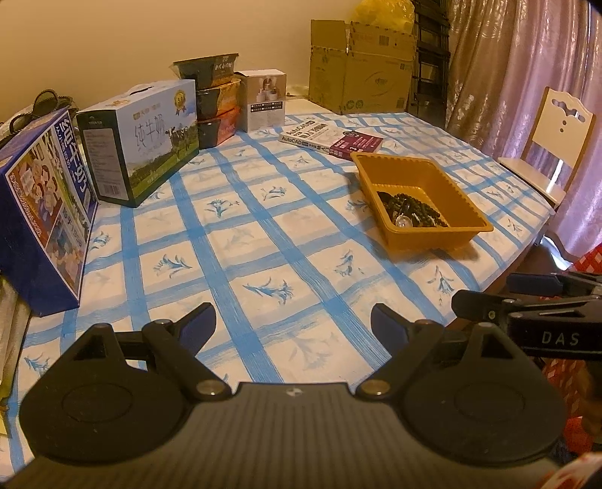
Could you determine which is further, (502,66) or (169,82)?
(502,66)

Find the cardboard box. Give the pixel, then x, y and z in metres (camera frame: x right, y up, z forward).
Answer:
[361,64], at (0.263, 0.666, 0.908)

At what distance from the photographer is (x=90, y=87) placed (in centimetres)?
83.8

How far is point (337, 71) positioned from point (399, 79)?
307 millimetres

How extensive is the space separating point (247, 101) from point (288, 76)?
0.746 m

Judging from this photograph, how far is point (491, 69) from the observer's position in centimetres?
122.9

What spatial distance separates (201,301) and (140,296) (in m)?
0.089

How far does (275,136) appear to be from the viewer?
771 mm

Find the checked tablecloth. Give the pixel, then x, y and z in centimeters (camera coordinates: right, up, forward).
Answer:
(241, 241), at (-8.0, -0.5, 42.7)

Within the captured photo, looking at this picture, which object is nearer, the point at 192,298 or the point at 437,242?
the point at 192,298

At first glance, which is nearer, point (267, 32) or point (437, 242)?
point (437, 242)

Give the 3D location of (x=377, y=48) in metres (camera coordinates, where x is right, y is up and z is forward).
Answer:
(0.332, 0.745, 0.883)

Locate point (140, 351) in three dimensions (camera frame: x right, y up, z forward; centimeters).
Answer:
(-5.4, -4.0, 8.2)

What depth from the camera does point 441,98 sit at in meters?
1.671

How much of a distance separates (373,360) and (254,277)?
0.187 m

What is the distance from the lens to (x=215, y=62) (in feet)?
1.872

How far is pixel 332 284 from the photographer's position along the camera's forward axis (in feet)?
1.200

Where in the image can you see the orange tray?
(421, 199)

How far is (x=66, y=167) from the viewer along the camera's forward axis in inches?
13.24

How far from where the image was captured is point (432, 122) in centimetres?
172.9
